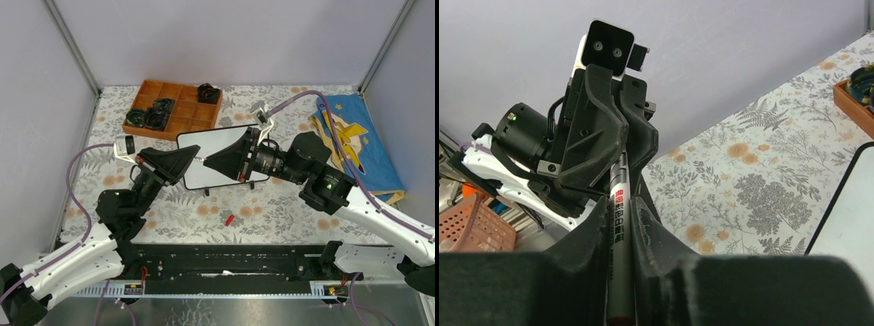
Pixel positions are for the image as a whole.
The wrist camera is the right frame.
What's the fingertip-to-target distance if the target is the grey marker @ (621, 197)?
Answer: 18 mm.
